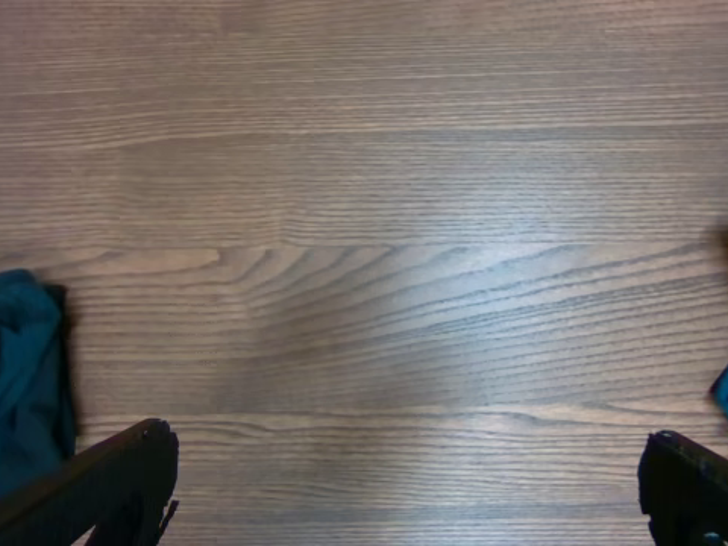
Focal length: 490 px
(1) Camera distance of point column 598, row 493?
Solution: around 347 millimetres
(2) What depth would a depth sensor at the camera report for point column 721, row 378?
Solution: around 346 millimetres
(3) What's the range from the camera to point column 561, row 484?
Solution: around 350 millimetres
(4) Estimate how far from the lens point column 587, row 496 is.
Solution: around 348 millimetres
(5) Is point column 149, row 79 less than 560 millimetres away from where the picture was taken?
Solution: yes
